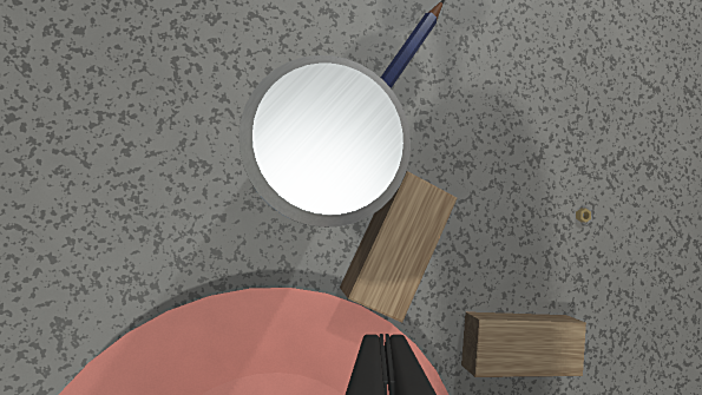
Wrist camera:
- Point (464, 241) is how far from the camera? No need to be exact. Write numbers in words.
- twenty-six centimetres
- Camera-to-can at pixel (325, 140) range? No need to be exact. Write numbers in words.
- eleven centimetres
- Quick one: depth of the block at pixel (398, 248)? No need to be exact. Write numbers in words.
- twenty-two centimetres
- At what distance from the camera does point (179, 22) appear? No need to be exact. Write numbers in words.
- twenty-two centimetres
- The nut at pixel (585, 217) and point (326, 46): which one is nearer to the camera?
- point (326, 46)
